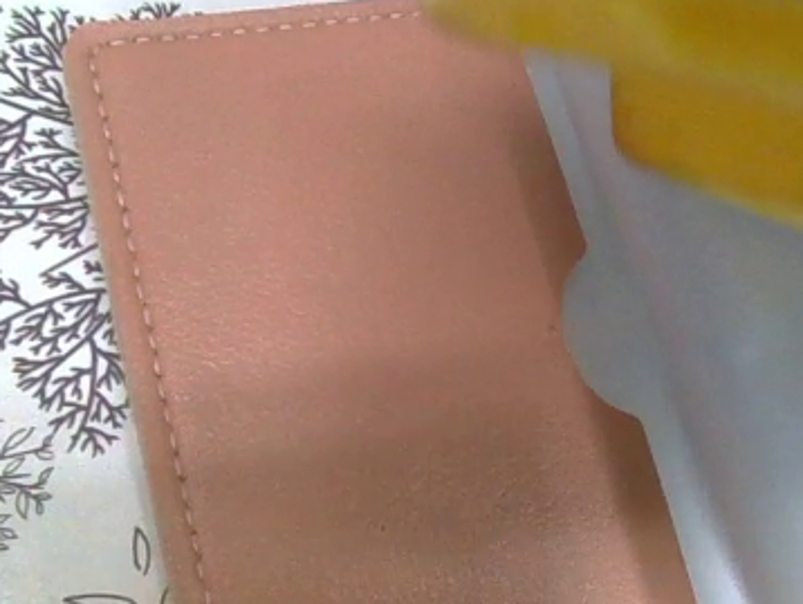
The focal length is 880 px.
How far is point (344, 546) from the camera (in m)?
0.101
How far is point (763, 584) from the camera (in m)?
0.102
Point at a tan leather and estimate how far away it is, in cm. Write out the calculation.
Location: (386, 463)
Edge pixels: (150, 480), (567, 357)
Size in the image = sqrt((567 - 150)^2 + (480 - 357)^2) = 435 px
Physical size ≈ 5.3 cm
Depth = focal length * physical size / size in the image = 880 * 5.3 / 435 = 10.7 cm
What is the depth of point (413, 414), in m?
0.107
